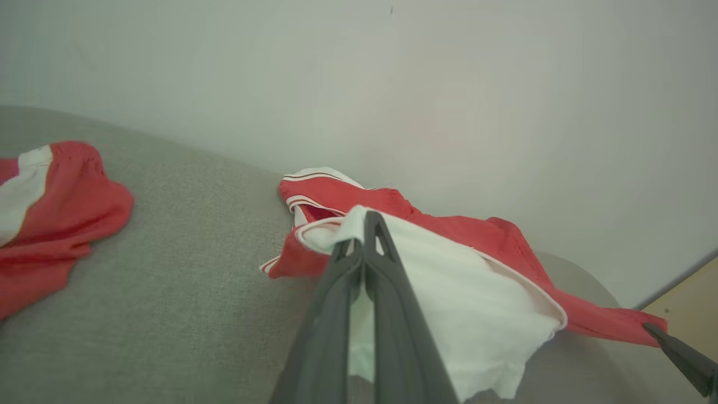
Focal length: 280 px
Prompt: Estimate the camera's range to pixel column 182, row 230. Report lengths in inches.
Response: 9.0

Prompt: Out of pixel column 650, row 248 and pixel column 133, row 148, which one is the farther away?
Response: pixel column 650, row 248

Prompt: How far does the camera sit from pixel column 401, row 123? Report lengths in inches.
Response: 19.6

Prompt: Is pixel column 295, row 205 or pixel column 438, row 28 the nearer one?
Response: pixel column 295, row 205

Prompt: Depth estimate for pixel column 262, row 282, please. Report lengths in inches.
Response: 8.8

